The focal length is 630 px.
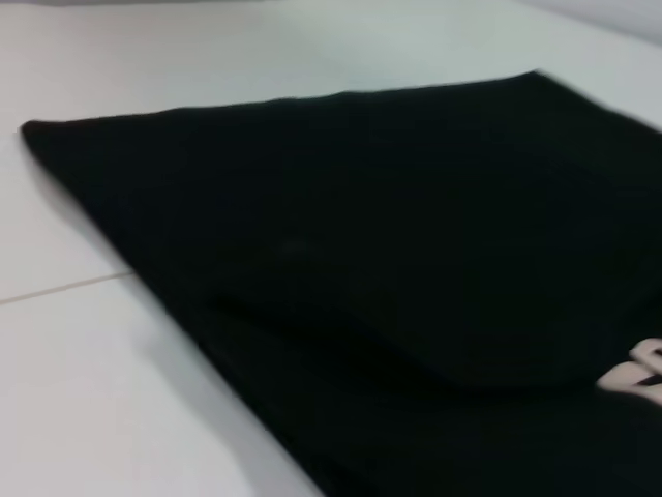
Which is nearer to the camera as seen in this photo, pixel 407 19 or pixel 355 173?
pixel 355 173

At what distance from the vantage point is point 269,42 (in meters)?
0.690

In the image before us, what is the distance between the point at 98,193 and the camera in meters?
0.385

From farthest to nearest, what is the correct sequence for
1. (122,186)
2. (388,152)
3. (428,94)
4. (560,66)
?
(560,66) > (428,94) > (388,152) > (122,186)

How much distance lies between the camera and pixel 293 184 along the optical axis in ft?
1.376

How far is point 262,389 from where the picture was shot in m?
0.261

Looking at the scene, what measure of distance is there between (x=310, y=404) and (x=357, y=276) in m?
0.095

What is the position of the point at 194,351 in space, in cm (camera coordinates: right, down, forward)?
(-5.8, 4.5, 28.3)

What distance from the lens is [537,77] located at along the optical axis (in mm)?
675

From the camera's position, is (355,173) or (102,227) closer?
(102,227)

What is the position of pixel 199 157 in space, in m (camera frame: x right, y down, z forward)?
(-0.087, -0.066, 0.440)

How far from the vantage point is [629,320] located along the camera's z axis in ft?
1.085

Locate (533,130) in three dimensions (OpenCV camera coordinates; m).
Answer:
(0.179, -0.104, 0.544)

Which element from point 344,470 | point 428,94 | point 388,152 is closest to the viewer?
point 344,470

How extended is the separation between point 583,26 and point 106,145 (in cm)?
75.1

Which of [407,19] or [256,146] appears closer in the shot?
[256,146]

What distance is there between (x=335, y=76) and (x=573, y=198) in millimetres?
274

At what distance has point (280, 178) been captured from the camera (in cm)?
42.5

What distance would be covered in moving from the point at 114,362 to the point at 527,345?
190 millimetres

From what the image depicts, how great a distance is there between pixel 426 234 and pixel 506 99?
28.2 centimetres

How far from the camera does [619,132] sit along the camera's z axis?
1.846ft

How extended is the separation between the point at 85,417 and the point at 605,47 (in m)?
0.811

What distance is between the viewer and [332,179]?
16.96 inches
